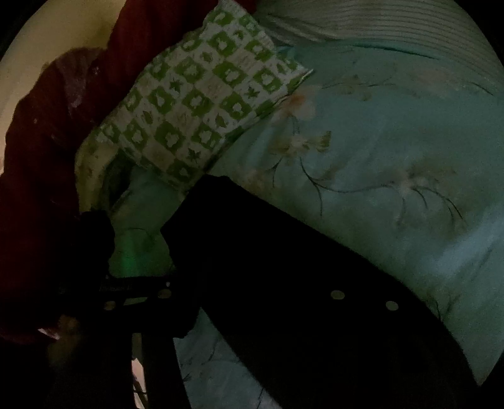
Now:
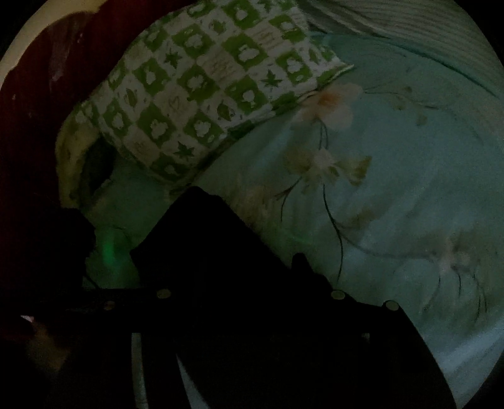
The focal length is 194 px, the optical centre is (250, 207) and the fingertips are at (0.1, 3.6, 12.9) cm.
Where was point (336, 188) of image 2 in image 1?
[308, 157]
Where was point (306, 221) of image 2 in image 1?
[291, 182]
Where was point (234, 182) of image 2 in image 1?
[235, 172]
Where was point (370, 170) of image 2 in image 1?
[332, 140]
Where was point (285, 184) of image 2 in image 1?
[272, 162]
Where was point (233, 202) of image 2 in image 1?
[237, 182]
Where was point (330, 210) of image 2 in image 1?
[307, 171]
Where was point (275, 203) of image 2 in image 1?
[267, 176]
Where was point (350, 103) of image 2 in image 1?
[312, 98]
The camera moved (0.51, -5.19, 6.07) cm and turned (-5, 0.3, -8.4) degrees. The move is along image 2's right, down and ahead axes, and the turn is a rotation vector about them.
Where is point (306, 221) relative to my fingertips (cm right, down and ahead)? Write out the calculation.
Same point in image 1: (291, 182)
Lens distortion: small
With the camera's turn undone = (291, 182) rotated by (5, -0.3, 8.4) degrees = (295, 171)
Shift in y = 171 − 221 = -50 px
Pixels from centre = 171 − 207 = -36 px
Depth = (focal length × move down − pixels from centre × move ahead) ÷ shift = (194 × (-5.19) − (-36) × 6.07) ÷ (-50) = (-1006.86 − (-218.52)) ÷ (-50) = -788.34 ÷ (-50) = 15.8 cm
Right of the camera ≈ 4.7 cm
Down from the camera ≈ 1.2 cm
Offset = (right, down, depth) − fingertips = (4.7, 1.2, 15.8) − (0.1, 3.6, 12.9) = (4.6, -2.4, 2.9) cm
Would closing now pinch that exact spot? no
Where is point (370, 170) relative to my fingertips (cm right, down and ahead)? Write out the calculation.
Same point in image 1: (332, 140)
Lens distortion: too large to triangulate
Depth ≈ 14.1 cm
Right of the camera ≈ 10.3 cm
Down from the camera ≈ -3.2 cm
Offset = (right, down, depth) − fingertips = (10.3, -3.2, 14.1) − (0.1, 3.6, 12.9) = (10.2, -6.8, 1.2) cm
Would closing now pinch that exact spot? no
